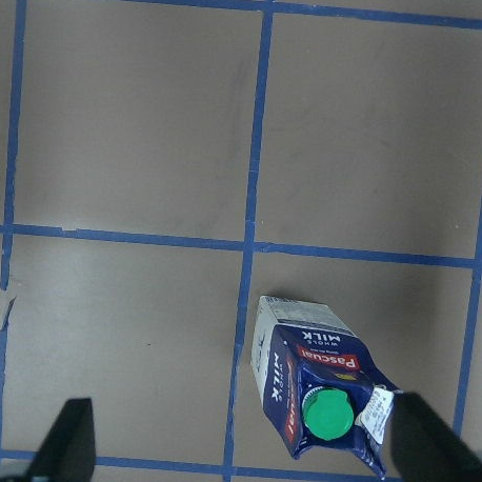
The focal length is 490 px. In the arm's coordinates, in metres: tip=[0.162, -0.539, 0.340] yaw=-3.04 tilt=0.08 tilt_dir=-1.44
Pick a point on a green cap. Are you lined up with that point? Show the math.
Green cap: at (328, 413)
Spot straight below the gripper: (217, 280)
Gap right in the image: about 0.067 m
Gap up in the image: about -0.064 m
Image right, in the arm's axes = (cos(yaw), sin(yaw)) = (cos(-3.04), sin(-3.04)) = (-0.995, -0.101)
Image up, in the arm's axes = (-sin(yaw), cos(yaw)) = (0.101, -0.995)
Move = gap right * image right + gap up * image up = 0.067 * (-0.995, -0.101) + (-0.064) * (0.101, -0.995) = (-0.073, 0.057) m
Target = tip + move = (0.162, -0.539) + (-0.073, 0.057) = (0.089, -0.482) m
Distance to move = sqrt((-0.073)^2 + 0.057^2) = 0.093 m
Lined up (within 0.02 m)? 0.093 >= 0.02, so no
